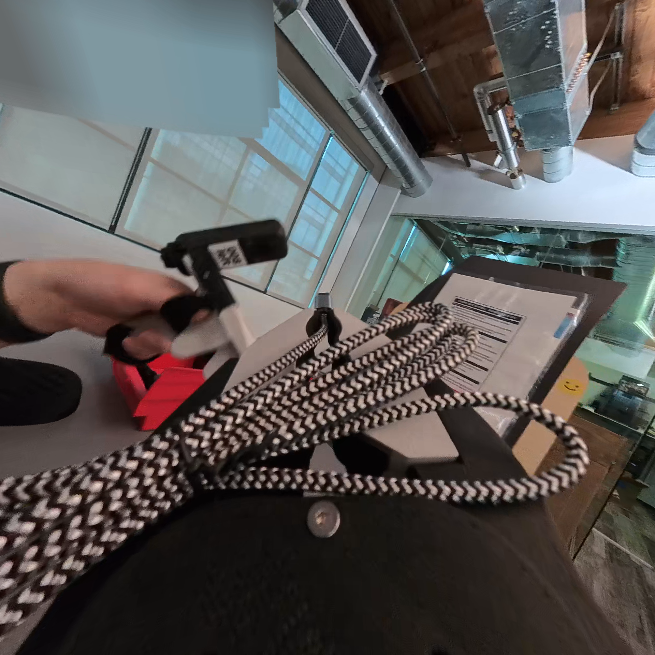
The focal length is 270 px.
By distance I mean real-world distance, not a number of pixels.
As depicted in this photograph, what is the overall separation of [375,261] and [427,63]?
6.786ft

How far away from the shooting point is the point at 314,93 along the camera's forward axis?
2873 millimetres

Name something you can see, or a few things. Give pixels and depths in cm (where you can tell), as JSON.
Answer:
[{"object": "paper", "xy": [496, 336], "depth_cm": 46.2}, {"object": "black-and-white braided cable", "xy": [319, 382]}]

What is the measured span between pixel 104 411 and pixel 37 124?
2.732 metres

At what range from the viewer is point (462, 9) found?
2101 millimetres

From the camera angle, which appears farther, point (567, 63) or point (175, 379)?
point (567, 63)

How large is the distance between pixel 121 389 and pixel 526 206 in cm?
329.7

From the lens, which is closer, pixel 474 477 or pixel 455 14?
pixel 474 477

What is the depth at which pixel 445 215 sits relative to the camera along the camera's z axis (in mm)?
3141

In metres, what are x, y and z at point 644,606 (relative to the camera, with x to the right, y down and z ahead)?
(2.105, 1.851, 1.822)

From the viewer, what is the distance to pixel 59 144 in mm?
1982

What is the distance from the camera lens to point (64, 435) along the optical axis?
313 mm

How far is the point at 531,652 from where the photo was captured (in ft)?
0.121

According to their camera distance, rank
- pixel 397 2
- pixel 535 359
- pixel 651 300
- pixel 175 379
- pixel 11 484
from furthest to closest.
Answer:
pixel 651 300, pixel 397 2, pixel 535 359, pixel 175 379, pixel 11 484

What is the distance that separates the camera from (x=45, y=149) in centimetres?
194.9

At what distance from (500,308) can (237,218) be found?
296.6cm

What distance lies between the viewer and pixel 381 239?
389.7 centimetres

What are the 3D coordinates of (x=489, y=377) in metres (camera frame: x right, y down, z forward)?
(0.258, 0.079, 0.437)
